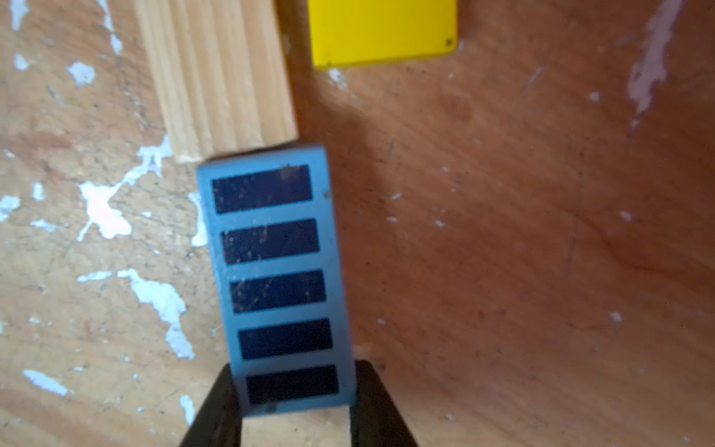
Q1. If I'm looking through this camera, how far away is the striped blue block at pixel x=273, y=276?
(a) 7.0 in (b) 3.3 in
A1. (b)

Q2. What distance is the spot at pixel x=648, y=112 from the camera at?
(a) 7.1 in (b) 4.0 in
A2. (b)

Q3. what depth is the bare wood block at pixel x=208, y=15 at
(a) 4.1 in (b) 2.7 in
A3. (b)

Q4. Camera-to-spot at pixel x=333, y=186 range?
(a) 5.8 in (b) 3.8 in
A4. (b)

